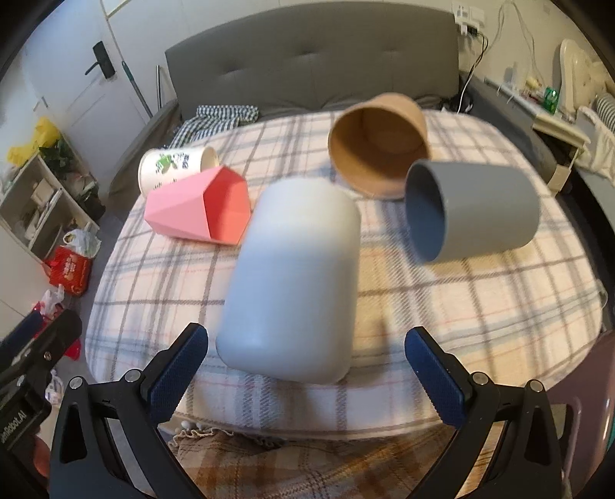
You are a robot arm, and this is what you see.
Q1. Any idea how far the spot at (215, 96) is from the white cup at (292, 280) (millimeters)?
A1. About 972 millimeters.

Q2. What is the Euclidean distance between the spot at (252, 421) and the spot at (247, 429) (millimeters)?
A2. About 8 millimeters.

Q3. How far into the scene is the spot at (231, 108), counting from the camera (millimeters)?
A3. About 748 millimeters.

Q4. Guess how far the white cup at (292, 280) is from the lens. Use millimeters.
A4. About 101 millimeters.

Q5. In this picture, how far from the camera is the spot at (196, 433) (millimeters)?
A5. About 130 millimeters.

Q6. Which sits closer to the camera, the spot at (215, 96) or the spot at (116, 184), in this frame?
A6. The spot at (116, 184).

